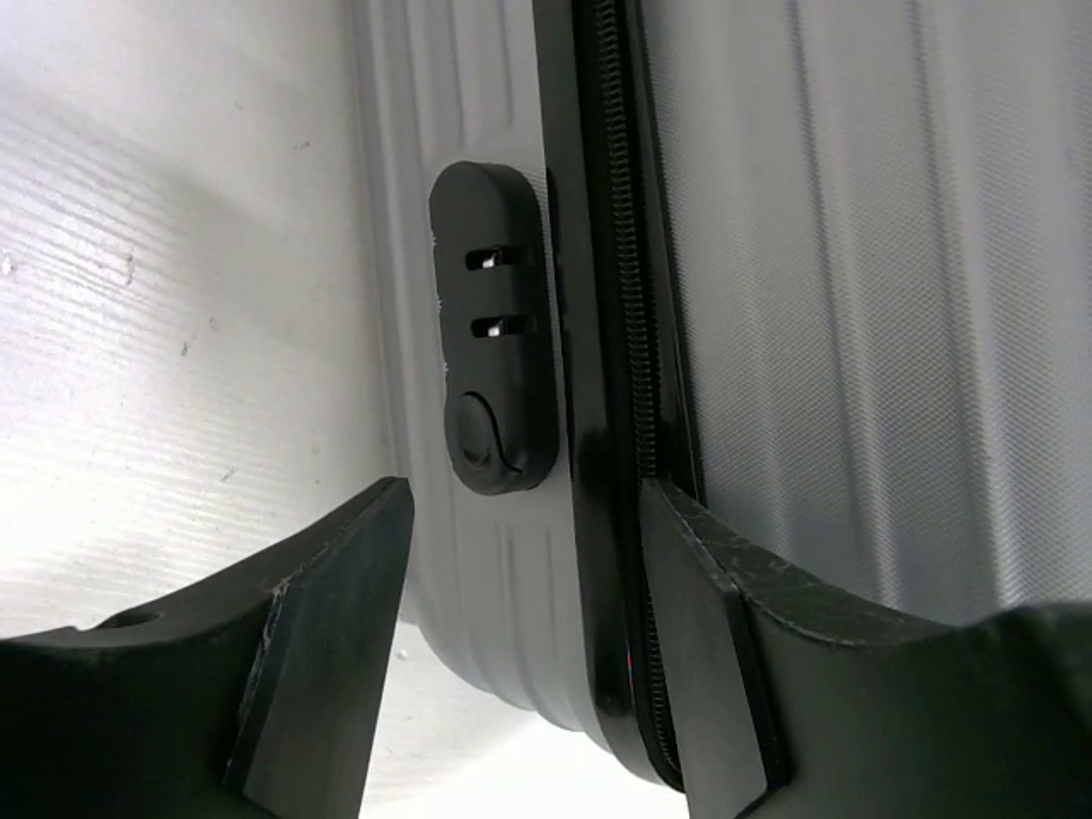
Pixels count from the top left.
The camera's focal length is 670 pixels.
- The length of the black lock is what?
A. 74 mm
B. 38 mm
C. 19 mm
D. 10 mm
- A
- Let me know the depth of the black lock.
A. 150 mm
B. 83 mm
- A
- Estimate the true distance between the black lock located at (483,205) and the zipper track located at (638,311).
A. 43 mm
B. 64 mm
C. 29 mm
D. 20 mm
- A
